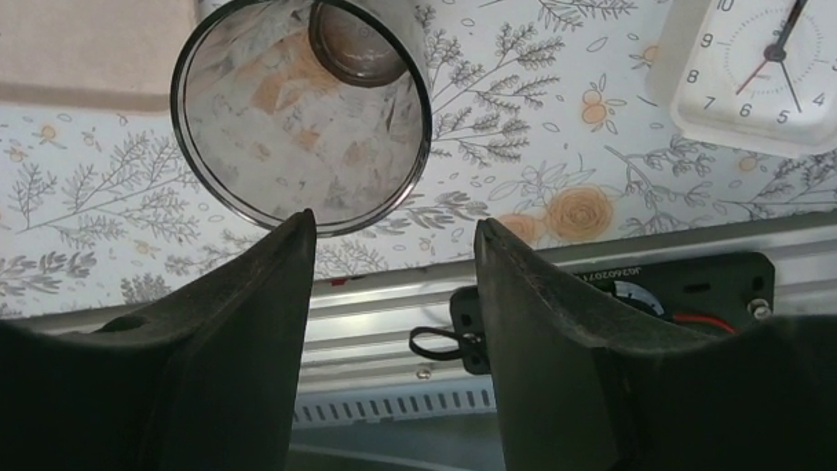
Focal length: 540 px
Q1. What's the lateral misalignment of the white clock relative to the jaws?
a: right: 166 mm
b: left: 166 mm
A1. a

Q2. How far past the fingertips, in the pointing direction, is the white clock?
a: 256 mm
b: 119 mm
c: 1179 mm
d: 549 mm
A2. b

